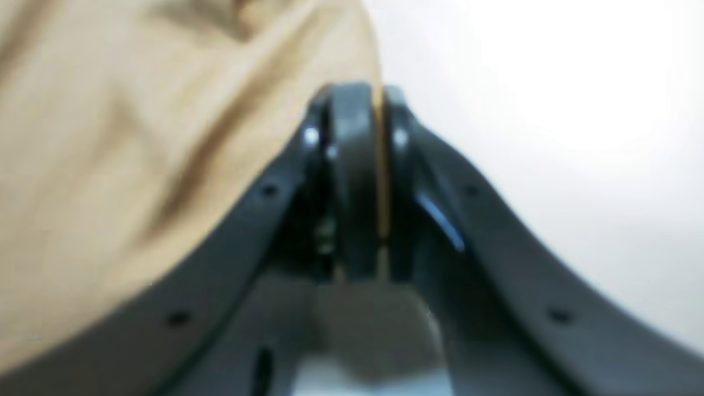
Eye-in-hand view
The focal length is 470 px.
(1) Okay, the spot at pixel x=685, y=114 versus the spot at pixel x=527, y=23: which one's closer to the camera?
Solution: the spot at pixel x=685, y=114
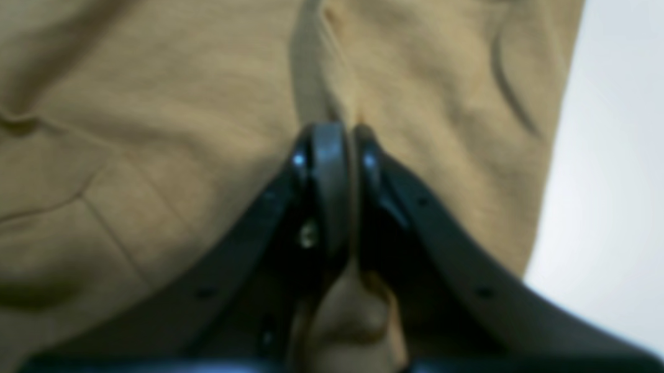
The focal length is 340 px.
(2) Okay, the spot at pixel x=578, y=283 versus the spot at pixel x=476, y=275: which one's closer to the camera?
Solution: the spot at pixel x=476, y=275
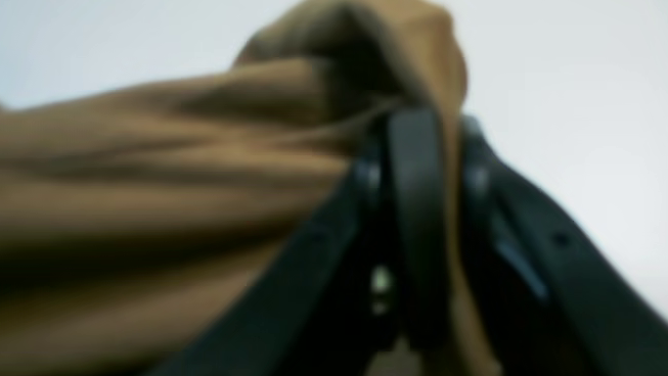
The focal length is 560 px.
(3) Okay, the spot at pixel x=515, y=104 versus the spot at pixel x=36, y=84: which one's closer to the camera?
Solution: the spot at pixel x=515, y=104
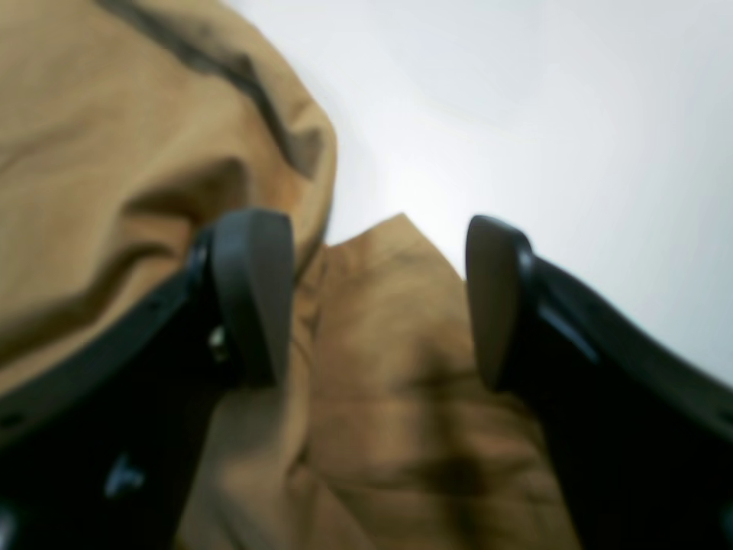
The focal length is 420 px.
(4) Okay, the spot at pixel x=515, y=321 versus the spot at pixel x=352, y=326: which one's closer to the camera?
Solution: the spot at pixel x=515, y=321
